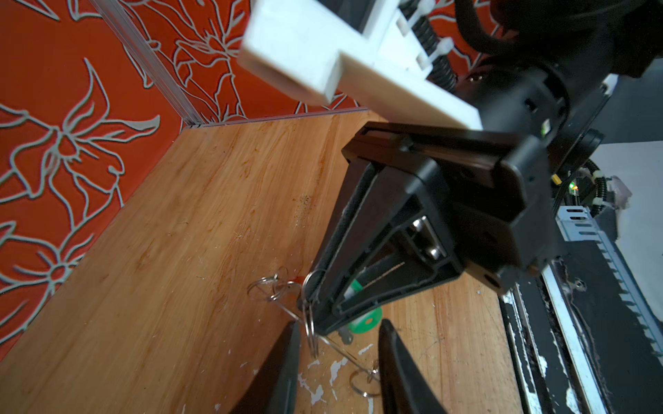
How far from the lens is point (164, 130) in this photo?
2.153 feet

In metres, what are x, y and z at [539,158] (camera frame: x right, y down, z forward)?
(0.064, -0.012, 0.073)

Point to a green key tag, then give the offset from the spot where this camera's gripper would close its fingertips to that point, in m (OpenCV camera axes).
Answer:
(367,323), offset (0.019, 0.018, 0.043)

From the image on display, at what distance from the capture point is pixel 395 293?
120 mm

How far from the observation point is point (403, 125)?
0.120 m

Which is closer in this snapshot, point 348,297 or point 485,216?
point 485,216

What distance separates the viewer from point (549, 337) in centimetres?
24.2

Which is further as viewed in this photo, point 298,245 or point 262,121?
point 262,121

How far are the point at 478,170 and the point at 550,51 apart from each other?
0.252 feet

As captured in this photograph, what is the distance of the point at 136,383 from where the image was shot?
30.0 centimetres

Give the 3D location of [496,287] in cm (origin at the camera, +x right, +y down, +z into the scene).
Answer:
(7.2, 3.7, 10.4)

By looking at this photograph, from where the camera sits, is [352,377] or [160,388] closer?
[352,377]

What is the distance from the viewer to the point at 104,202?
0.522 metres

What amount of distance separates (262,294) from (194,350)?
10.5 cm

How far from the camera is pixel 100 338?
1.142ft

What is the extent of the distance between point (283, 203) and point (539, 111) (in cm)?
37.2

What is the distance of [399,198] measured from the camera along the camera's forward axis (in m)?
0.091

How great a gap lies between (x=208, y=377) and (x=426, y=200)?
1.120 ft
